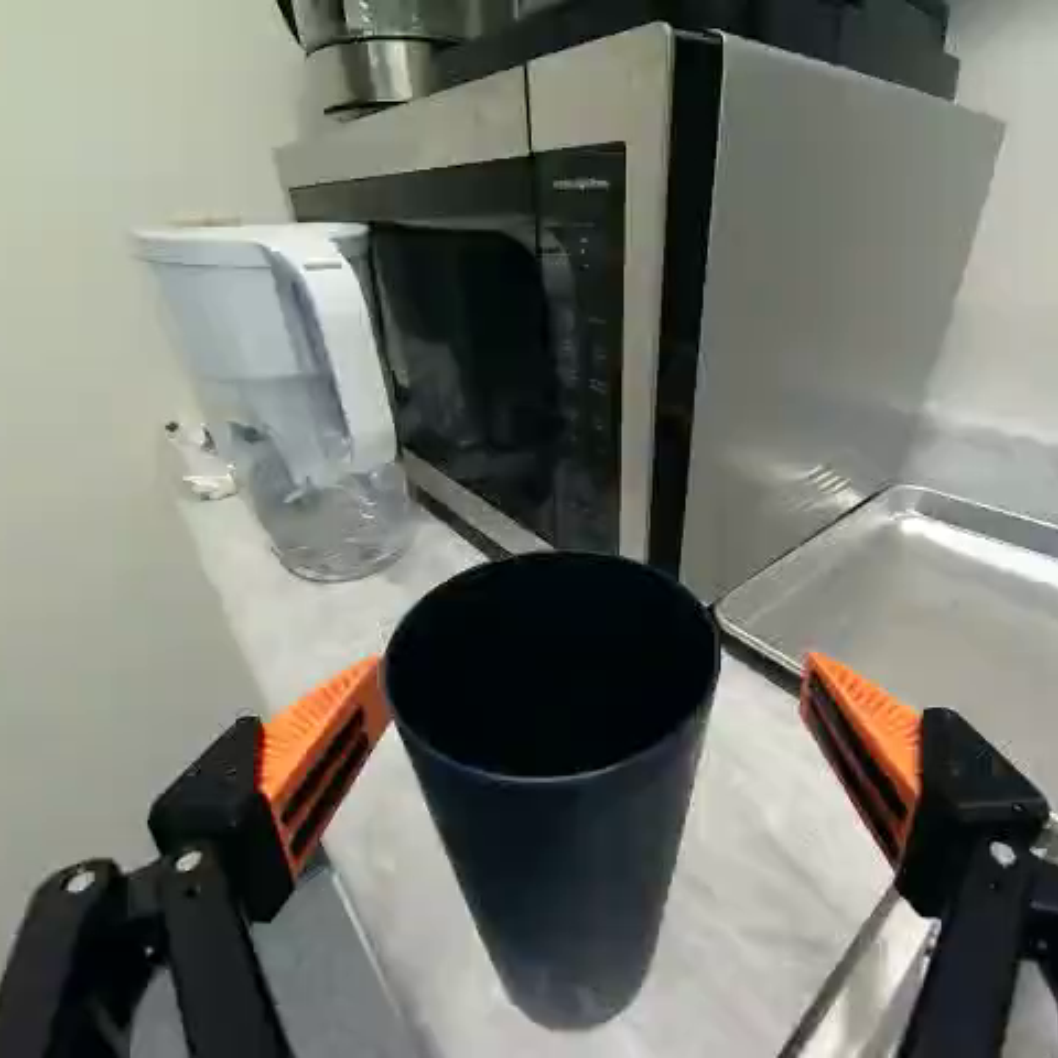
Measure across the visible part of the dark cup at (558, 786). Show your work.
Actual size ≈ 7.1 cm
Edge pixels: (408, 753), (683, 814)
Size in the image = √((683 - 408)² + (814 - 753)²) = 282 px
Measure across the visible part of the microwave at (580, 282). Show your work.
Actual size ≈ 62.4 cm
Edge pixels: (290, 196), (924, 384)
Size in the image = √((924 - 290)² + (384 - 196)²) = 661 px
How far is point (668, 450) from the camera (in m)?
0.27
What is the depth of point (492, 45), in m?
0.31
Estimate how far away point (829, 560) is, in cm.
45.2
